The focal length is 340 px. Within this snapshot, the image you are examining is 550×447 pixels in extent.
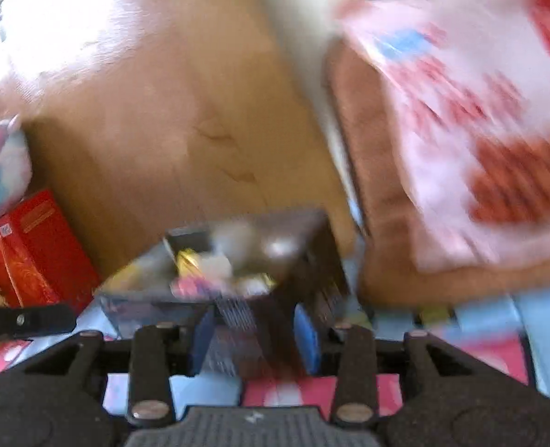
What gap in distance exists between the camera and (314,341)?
9.6 centimetres

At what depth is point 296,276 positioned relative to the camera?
0.239 m

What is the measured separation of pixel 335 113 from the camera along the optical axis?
1.090 feet

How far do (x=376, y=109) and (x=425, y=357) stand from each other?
27.9cm

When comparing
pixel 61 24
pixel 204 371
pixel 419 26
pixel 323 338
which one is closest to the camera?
pixel 323 338

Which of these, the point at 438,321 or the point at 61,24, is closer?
the point at 438,321

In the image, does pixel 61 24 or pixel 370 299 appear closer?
pixel 370 299

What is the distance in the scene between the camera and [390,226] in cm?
35.5

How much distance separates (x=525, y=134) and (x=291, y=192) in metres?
0.262

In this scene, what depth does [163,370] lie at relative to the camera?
0.070 m

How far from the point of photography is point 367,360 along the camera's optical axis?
0.077m

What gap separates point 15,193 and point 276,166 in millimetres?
398

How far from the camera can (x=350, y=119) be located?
327mm

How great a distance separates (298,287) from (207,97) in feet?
0.755

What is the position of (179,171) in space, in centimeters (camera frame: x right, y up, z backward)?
(-11.7, 6.5, -41.4)

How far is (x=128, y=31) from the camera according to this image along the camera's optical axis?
1.083 ft

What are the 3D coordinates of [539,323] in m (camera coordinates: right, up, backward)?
(0.180, -0.066, -0.175)

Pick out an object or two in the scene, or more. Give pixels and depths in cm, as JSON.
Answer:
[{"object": "red box", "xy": [39, 251], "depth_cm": 43.4}, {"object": "pink snack bag", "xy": [492, 126], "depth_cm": 19.9}, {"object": "wooden panel", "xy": [168, 94], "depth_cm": 36.0}]
